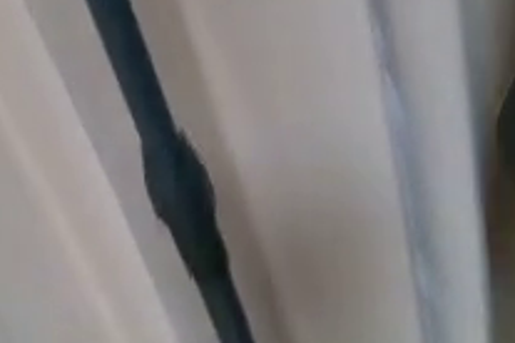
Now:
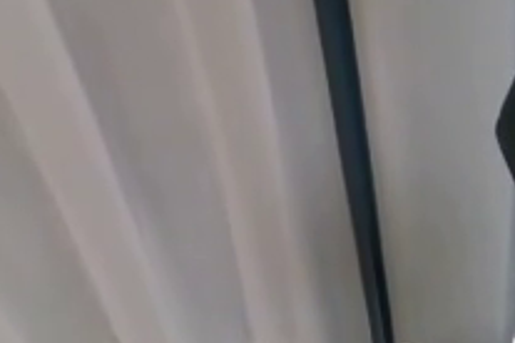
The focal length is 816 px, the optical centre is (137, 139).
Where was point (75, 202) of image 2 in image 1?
out of view
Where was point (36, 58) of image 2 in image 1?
out of view
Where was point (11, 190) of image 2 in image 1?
out of view
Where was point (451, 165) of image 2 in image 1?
out of view
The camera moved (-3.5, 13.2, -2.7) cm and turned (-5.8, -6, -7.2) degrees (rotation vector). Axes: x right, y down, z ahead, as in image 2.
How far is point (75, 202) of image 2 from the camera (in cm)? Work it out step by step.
In image 1: out of view, so can't triangulate
Estimated depth ≈ 96.2 cm
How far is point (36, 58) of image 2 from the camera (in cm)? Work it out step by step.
In image 1: out of view, so can't triangulate
Estimated depth ≈ 81.7 cm
